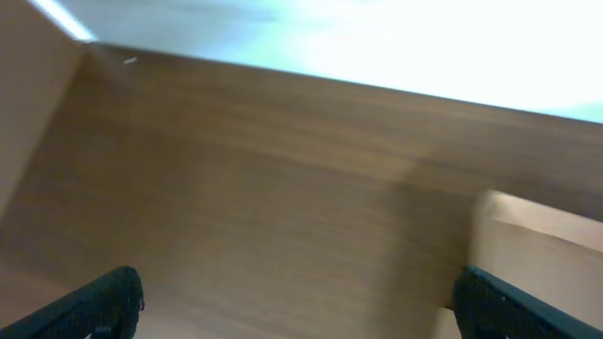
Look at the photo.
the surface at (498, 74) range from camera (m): 0.427
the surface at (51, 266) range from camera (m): 0.496
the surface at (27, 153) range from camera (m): 0.559
